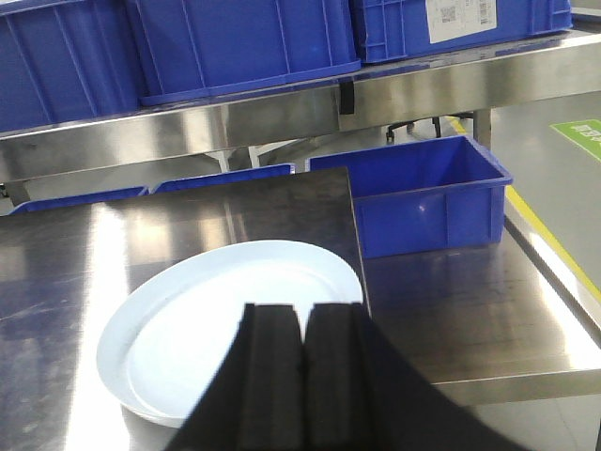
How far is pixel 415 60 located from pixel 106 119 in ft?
1.399

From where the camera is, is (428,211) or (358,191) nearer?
(428,211)

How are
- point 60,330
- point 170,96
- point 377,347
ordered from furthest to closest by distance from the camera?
point 170,96 → point 60,330 → point 377,347

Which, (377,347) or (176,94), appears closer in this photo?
(377,347)

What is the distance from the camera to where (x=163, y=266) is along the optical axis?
0.447 m

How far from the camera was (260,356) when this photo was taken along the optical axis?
9.4 centimetres

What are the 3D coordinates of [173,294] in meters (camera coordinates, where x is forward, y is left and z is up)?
(0.385, 0.105, -0.070)

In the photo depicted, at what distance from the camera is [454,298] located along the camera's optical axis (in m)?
1.021

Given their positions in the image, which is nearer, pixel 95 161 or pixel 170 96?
pixel 95 161

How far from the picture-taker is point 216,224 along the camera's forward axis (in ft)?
1.689

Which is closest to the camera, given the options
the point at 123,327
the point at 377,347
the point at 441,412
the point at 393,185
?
the point at 441,412

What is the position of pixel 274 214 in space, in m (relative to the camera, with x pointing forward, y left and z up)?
(0.512, 0.029, -0.006)

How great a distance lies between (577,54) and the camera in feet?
1.803

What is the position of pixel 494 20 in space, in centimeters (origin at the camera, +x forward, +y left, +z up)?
(64.2, -26.3, 25.7)

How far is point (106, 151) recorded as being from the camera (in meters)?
0.621

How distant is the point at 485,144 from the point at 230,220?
0.757 m

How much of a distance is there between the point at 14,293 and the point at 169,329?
190 mm

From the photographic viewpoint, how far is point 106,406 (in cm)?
29.0

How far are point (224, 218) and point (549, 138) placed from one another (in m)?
2.738

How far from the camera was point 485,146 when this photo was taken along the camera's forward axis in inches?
42.25

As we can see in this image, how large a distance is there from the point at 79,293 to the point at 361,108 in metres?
0.380

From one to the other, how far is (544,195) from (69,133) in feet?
6.949

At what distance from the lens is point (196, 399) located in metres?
0.281
